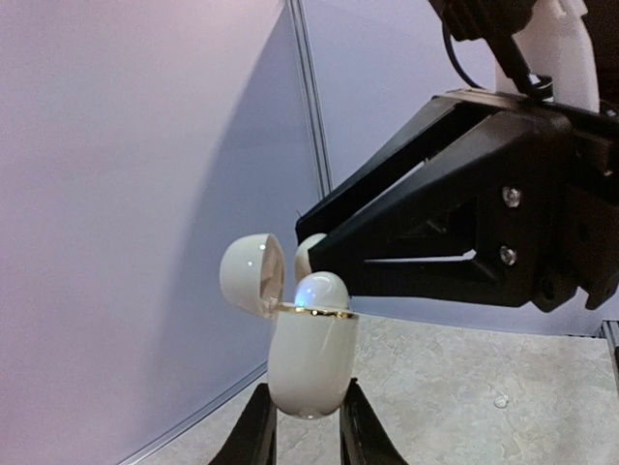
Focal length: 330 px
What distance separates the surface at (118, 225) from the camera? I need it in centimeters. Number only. 46.9
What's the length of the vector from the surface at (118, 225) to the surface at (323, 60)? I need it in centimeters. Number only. 65.9
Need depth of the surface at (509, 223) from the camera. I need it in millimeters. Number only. 88
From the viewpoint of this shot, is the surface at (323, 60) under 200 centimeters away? yes
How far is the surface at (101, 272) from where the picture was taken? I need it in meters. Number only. 0.444
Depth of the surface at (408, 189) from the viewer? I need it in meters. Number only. 0.088
